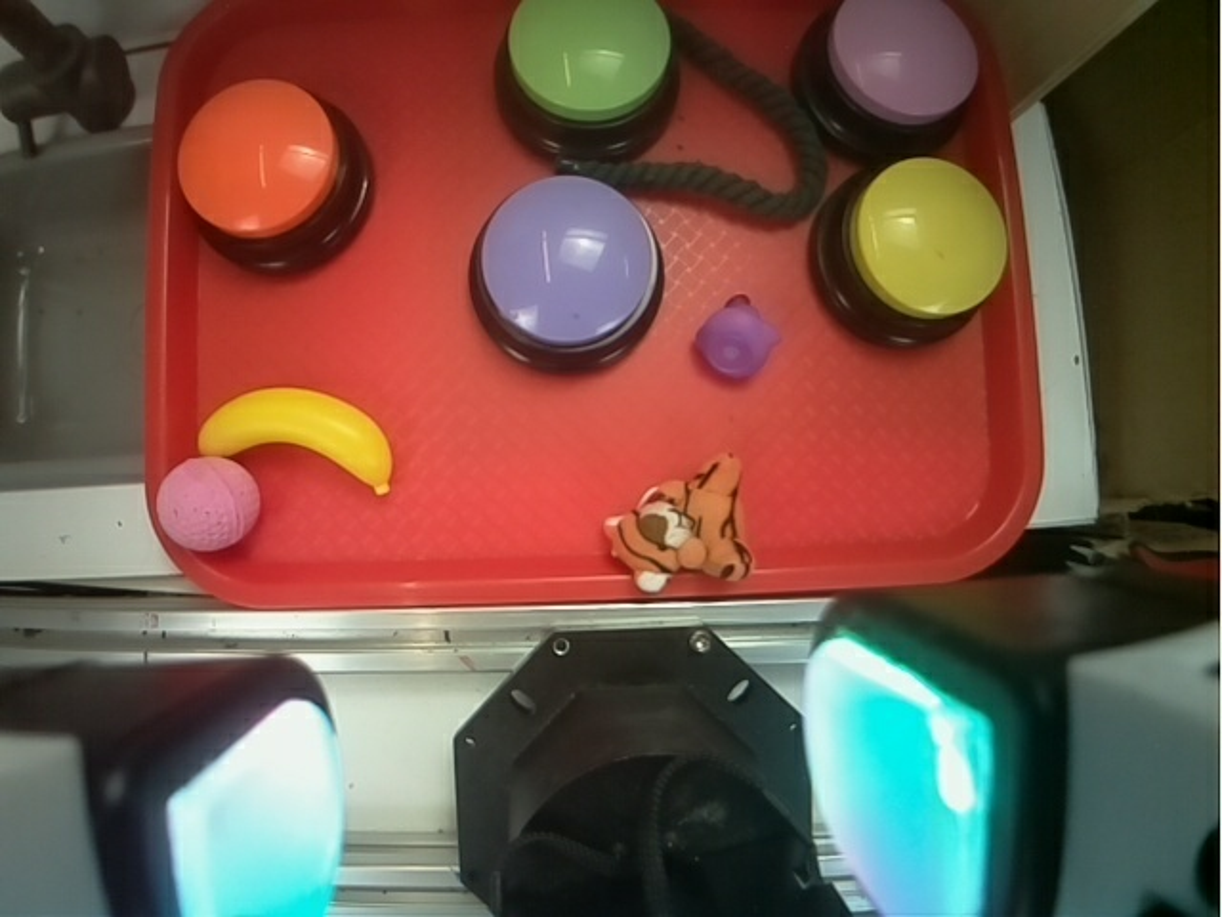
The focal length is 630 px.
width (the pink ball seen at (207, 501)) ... 4 cm
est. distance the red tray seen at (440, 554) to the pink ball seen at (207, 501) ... 10 cm
